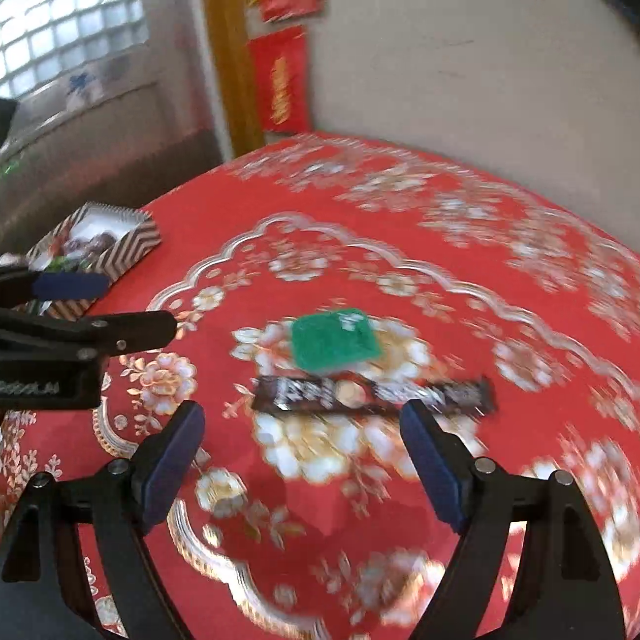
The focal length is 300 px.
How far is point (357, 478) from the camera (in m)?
0.146
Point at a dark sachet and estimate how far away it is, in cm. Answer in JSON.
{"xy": [373, 397], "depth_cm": 16.6}
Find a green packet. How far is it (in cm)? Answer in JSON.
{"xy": [335, 338], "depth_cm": 18.6}
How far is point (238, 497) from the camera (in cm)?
14.4
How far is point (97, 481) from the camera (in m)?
0.063
